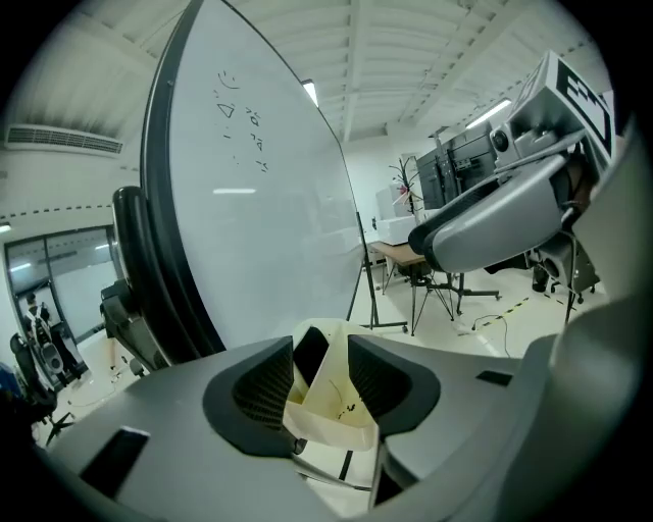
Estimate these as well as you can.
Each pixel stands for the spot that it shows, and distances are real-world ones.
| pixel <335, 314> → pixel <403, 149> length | 388.1 cm. |
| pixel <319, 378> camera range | 12.1 cm. |
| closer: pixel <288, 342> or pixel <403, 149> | Pixel <288, 342>. |
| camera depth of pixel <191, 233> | 8.8 cm. |
